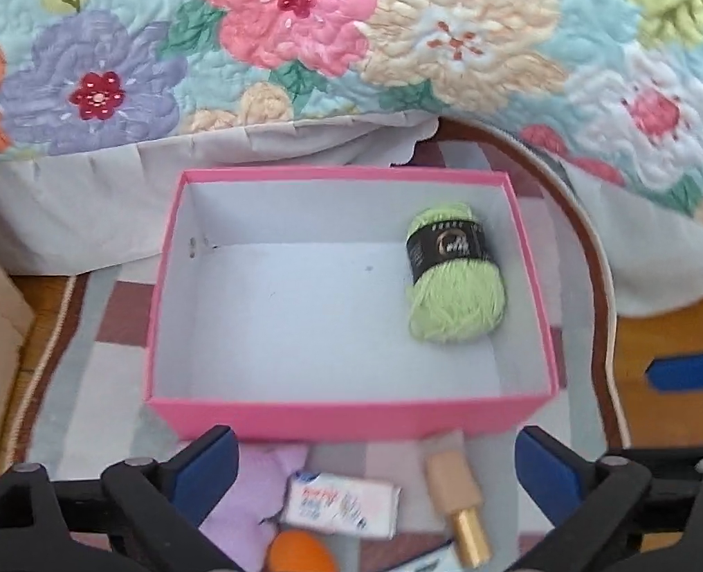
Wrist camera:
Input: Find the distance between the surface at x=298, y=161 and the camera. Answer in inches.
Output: About 20.0 inches
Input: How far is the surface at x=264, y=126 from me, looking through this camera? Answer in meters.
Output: About 0.456 meters
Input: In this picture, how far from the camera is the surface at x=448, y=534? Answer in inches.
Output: About 14.7 inches
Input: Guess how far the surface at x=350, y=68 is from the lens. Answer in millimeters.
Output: About 396 millimeters
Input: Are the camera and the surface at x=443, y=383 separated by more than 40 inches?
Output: No
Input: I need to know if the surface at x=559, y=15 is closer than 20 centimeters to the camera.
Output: No
